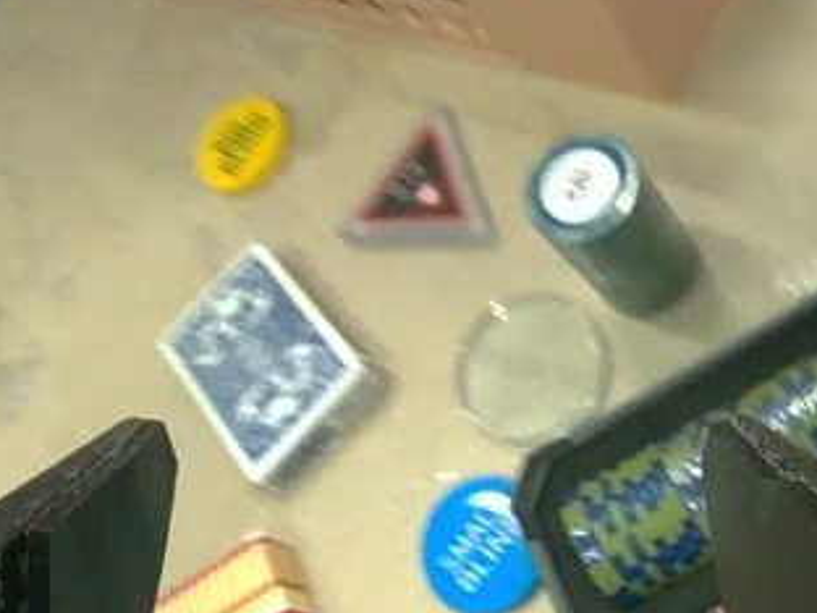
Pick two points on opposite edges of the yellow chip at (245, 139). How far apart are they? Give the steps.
Actual size ≈ 4.8 cm
Opposite edges: (212, 184), (274, 103)
Apparent size = √((274 − 212)² + (184 − 103)²) = 102 px
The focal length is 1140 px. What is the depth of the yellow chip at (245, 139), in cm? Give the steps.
Depth = focal length × actual size ÷ apparent size = 1140 × 4.8 ÷ 102 = 53.6 cm
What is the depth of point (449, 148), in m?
0.479
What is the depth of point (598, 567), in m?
0.325
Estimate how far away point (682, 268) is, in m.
0.403
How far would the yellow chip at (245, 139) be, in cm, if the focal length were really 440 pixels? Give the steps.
Depth = focal length × actual size ÷ apparent size = 440 × 4.8 ÷ 102 = 20.7 cm
